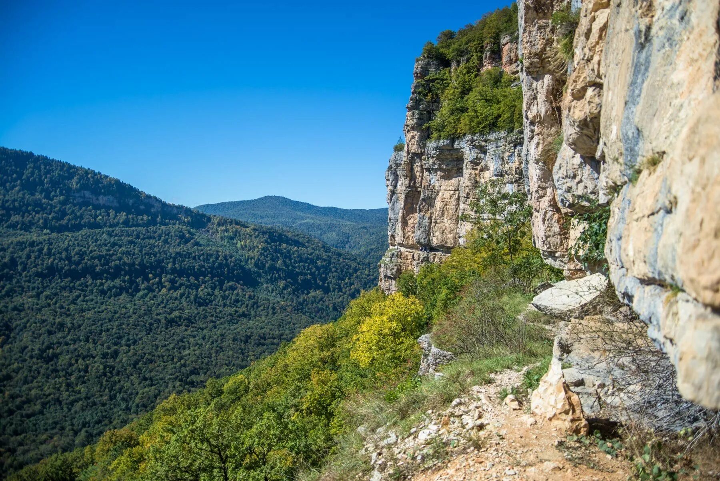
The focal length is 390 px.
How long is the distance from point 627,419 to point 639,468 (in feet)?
2.76

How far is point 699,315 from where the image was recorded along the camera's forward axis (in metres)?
2.56

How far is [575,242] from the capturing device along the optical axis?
684 cm

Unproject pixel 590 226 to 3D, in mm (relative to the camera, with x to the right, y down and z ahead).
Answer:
(3449, -207, 5797)

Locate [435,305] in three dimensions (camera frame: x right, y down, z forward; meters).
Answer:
(4.15, 3.58, 21.28)

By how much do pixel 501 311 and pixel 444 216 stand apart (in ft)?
65.8

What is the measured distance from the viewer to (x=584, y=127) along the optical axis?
611cm

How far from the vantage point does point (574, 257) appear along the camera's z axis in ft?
25.3

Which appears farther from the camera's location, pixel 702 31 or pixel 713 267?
pixel 702 31

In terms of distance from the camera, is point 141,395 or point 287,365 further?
point 141,395

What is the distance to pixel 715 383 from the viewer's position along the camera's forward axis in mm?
2367

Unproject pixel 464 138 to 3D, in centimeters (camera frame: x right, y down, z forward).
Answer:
(783, -768, 2906)

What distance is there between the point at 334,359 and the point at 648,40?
2732cm

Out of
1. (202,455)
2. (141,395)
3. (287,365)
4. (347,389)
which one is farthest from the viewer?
(141,395)

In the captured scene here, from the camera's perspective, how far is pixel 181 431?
15.1m

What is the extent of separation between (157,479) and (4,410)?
207 feet

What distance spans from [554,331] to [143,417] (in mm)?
47830

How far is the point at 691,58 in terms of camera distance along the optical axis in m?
3.01

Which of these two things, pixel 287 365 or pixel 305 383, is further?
pixel 287 365

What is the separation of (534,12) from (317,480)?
1144 cm

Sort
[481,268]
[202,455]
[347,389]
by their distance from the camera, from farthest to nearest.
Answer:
[481,268]
[347,389]
[202,455]

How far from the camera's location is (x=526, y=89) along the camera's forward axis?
10.3 m

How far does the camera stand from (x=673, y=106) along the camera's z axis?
316cm
